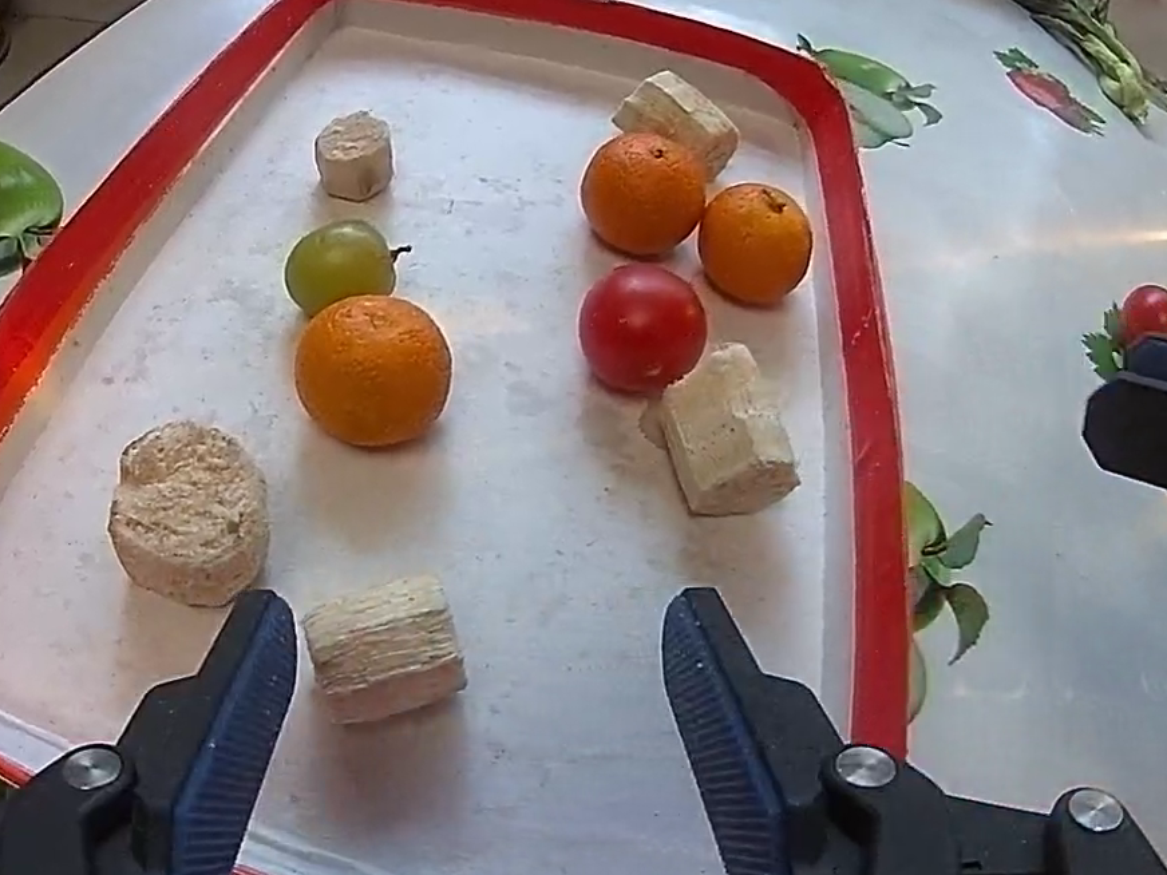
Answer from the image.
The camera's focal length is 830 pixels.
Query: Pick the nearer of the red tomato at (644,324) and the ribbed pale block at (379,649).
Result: the ribbed pale block
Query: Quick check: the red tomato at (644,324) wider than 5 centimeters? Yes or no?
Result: no
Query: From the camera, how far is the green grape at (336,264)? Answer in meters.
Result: about 0.200 meters
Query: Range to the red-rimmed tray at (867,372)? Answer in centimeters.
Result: about 19.7 centimeters
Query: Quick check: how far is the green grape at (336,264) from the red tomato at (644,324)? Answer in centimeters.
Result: about 7.6 centimeters
